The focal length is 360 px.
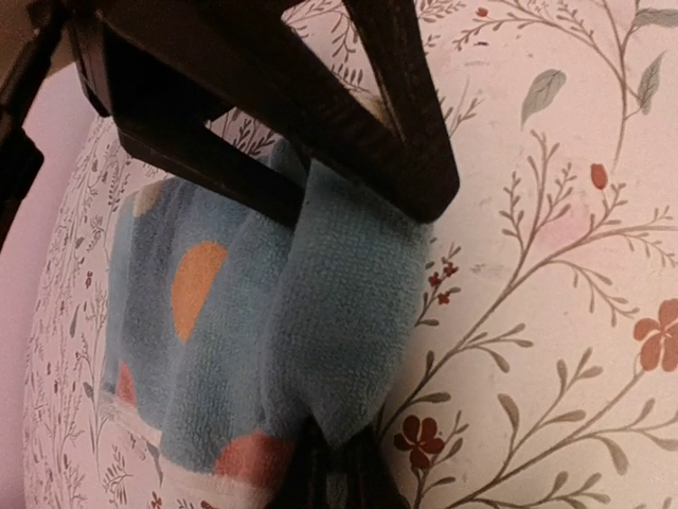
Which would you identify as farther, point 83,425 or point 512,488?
point 83,425

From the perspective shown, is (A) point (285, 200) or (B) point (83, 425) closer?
(A) point (285, 200)

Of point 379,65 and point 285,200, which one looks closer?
point 379,65

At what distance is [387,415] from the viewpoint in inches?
3.92

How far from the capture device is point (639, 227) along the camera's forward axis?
0.243 ft

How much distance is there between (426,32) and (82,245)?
336 millimetres

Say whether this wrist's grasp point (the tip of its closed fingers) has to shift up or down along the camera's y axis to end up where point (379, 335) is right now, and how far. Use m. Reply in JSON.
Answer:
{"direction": "up", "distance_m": 0.032}

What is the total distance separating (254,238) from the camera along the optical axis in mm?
121

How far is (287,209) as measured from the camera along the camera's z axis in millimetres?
108

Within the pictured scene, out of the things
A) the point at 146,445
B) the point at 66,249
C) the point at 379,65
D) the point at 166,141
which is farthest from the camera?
the point at 66,249

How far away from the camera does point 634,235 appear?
0.074 meters

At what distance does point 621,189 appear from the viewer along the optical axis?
79mm

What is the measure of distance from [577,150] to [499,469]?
9.3cm

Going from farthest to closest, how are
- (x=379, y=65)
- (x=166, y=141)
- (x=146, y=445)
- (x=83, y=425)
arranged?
(x=83, y=425)
(x=146, y=445)
(x=166, y=141)
(x=379, y=65)

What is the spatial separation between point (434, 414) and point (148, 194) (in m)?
0.168

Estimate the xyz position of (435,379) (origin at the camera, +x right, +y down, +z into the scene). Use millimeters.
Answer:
(28, 37, 95)

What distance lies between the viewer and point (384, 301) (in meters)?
0.084

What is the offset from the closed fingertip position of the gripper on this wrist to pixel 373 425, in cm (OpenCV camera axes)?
(1.1, 0.2, 0.7)

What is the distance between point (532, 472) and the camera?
7.2cm

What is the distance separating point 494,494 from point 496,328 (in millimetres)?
47

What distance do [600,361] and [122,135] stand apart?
14.8 centimetres

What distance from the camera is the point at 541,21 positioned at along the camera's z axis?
0.104m

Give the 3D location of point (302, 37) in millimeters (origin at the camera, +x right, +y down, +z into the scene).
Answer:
(-19, -120, 180)

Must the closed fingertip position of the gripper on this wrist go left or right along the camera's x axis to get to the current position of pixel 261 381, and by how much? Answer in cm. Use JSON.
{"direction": "left", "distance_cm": 2.0}

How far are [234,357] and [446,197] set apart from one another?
0.263 ft

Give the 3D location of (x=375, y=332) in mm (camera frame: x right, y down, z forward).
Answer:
(9, 19, 83)

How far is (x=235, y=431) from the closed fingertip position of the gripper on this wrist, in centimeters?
3.3
